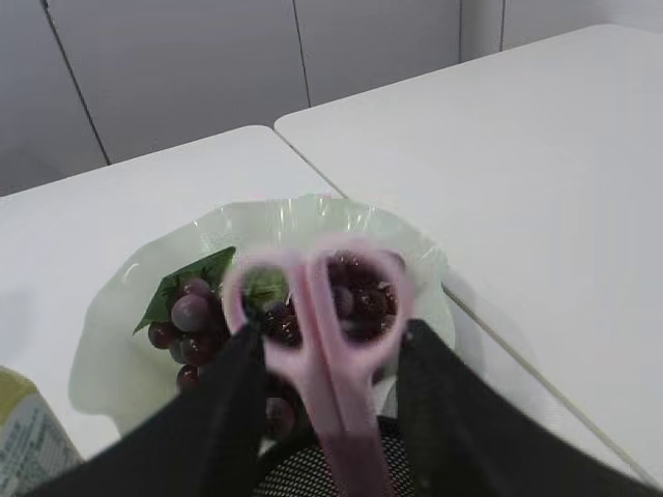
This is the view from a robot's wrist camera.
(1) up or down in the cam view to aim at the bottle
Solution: down
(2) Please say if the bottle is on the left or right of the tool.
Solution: left
